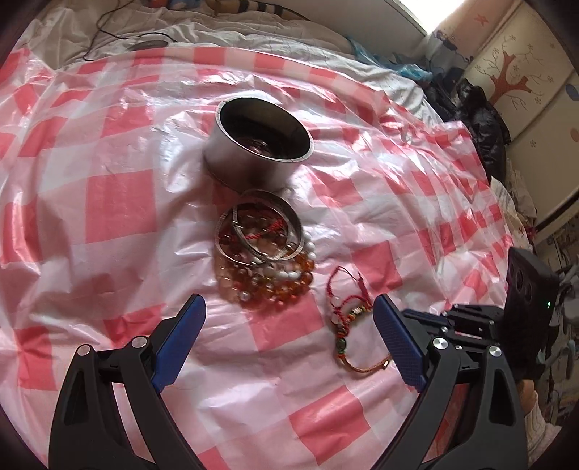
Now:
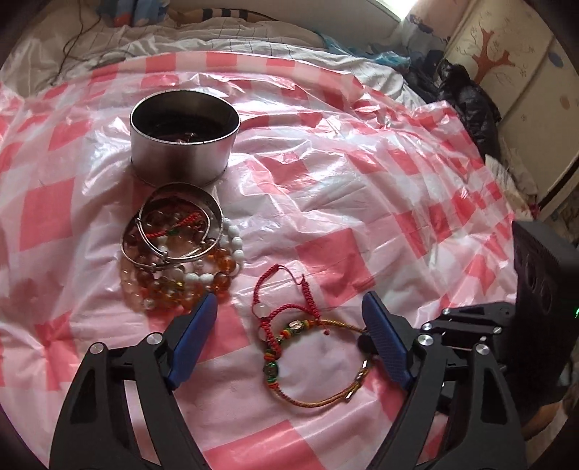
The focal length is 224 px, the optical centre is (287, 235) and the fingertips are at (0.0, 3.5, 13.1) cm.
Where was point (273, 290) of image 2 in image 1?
[339, 285]
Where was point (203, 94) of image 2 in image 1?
[272, 104]
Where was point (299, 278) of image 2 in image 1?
[356, 277]
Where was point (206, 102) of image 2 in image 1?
[277, 114]
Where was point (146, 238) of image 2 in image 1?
[246, 240]
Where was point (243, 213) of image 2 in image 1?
[311, 222]
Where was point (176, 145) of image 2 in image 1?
[262, 156]
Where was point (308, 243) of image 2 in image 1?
[359, 251]
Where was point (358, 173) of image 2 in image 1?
[392, 194]
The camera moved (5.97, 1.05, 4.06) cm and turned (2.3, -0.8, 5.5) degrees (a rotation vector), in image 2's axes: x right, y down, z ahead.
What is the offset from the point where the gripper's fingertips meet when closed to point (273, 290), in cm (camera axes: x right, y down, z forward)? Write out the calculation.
In image 1: (339, 285)
Lens distortion: small
Corrected for the turn = (339, 285) rotated by (-2.3, 0.8, -5.5) degrees = (348, 289)
Disparity in x = 348 − 273 = 75 px
Pixels from centre = 348 − 287 = 61 px
Depth = (focal length × move right − pixels from centre × move ahead) / disparity = (224 × 5.97 − 61 × 4.06) / 75 = (1337.28 − 247.66) / 75 = 1089.62 / 75 = 14.5 cm
Right of the camera = (x − centre x) × depth / focal length = (273 − 287) × 14.5 / 224 = -0.9 cm
Down from the camera = (y − centre y) × depth / focal length = (290 − 235) × 14.5 / 224 = 3.6 cm
Offset = (right, down, depth) − fingertips = (-0.9, 3.6, 14.5) − (0.0, 3.5, 13.1) = (-0.9, 0.1, 1.4) cm
Between the fingers? maybe
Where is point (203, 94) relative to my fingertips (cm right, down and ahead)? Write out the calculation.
In image 1: (272, 104)
Lens distortion: too large to triangulate
Depth by eye ≈ 18.1 cm
Right of the camera ≈ -8.5 cm
Down from the camera ≈ -14.3 cm
Offset = (right, down, depth) − fingertips = (-8.5, -14.3, 18.1) − (0.0, 3.5, 13.1) = (-8.5, -17.8, 5.0) cm
Between the fingers? no
